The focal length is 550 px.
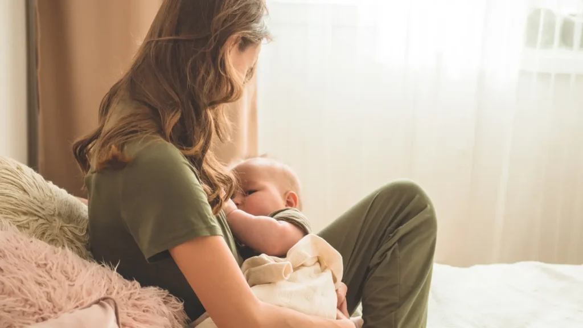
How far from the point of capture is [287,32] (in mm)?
2104

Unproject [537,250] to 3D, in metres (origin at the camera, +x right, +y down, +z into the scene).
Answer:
(1.02, 0.36, 2.28)

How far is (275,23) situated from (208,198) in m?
1.26

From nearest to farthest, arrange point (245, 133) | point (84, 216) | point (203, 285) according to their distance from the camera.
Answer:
point (203, 285)
point (84, 216)
point (245, 133)

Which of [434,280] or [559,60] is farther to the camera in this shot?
[559,60]

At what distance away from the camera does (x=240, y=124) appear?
6.21ft

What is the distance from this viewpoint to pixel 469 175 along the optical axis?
2.22 meters

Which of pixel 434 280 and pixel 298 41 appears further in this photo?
pixel 298 41

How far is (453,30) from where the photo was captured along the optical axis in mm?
2115

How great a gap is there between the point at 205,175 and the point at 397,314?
1.61 feet

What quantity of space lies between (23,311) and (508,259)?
204 cm

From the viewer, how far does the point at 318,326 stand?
936 millimetres

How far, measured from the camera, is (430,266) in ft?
3.87

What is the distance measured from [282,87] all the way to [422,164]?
2.10ft

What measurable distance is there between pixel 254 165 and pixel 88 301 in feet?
2.35

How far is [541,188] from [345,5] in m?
1.08

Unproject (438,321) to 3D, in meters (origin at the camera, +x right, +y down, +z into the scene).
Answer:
(0.36, 0.39, 1.37)

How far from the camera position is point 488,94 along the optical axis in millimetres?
2174

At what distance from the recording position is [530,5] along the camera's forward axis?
2131 millimetres

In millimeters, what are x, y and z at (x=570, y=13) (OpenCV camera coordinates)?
(1085, -583, 2148)

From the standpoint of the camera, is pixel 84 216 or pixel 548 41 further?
pixel 548 41

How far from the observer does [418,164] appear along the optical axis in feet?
7.26

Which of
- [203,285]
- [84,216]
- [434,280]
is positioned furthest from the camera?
[434,280]
